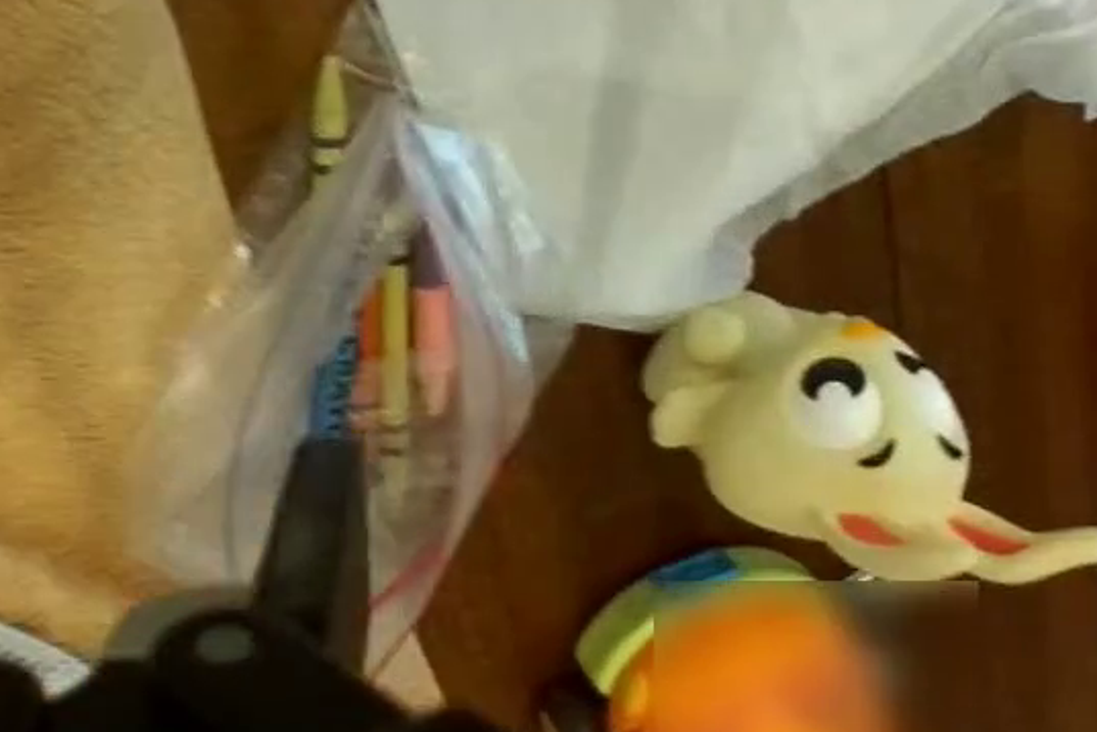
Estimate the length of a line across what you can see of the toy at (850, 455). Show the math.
True size ≈ 9.9 cm
Edges: (688, 314), (995, 581)
Apparent size = √((995 - 688)² + (581 - 314)²) = 407 px
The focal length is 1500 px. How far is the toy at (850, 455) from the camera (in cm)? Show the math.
Distance = focal length · true size / apparent size = 1500 · 9.9 / 407 = 36.5 cm
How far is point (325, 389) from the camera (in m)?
0.32
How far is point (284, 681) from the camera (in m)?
0.11
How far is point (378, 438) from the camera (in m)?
0.33
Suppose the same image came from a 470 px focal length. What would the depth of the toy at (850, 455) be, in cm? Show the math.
Distance = focal length · true size / apparent size = 470 · 9.9 / 407 = 11.4 cm
